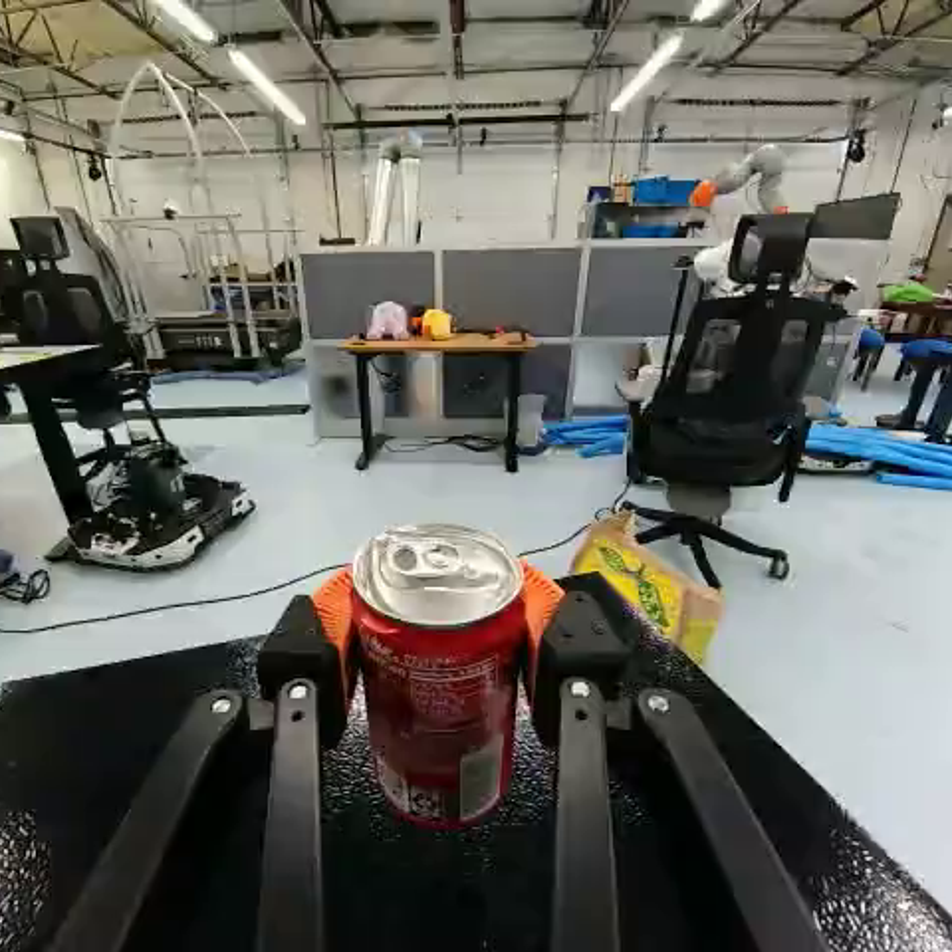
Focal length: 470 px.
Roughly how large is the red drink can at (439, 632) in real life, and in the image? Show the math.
True size ≈ 11.4 cm
Opposite edges: (439, 524), (439, 826)
Size in pixels = 826 - 524 = 302 px
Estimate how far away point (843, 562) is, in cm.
185.0
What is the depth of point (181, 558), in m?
1.831
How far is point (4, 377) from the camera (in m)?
1.424
